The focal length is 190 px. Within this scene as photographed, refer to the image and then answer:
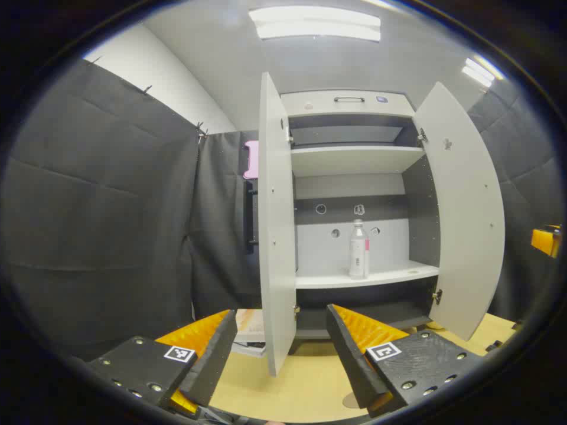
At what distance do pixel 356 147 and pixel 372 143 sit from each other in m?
0.29

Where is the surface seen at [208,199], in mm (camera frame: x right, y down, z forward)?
(-458, -94, 1084)

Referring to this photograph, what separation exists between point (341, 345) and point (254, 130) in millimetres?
1405

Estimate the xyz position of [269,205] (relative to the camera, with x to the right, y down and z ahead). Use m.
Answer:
(-0.021, -0.012, 0.281)

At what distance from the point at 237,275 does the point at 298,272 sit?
448mm

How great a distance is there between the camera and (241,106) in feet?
7.94

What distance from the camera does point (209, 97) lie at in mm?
2030

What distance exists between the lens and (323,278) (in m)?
0.58

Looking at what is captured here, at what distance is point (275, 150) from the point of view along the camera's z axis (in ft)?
1.14

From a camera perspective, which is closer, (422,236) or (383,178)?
(422,236)

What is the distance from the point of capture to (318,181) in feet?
2.77

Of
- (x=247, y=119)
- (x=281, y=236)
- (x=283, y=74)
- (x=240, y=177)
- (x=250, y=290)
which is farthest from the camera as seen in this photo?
(x=247, y=119)

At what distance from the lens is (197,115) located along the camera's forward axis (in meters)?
1.79

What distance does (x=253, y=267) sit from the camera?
99.7 centimetres

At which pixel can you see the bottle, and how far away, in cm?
(358,248), 53.9 cm

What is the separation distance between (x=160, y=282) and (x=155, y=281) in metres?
0.03

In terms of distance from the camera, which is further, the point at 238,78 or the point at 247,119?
the point at 247,119

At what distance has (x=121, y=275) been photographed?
559 millimetres
